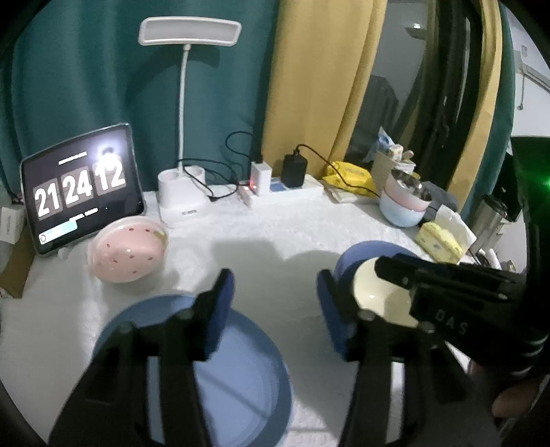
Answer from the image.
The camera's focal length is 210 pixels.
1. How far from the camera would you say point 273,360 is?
About 177 millimetres
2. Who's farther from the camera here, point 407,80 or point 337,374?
Point 407,80
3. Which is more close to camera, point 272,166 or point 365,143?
Point 272,166
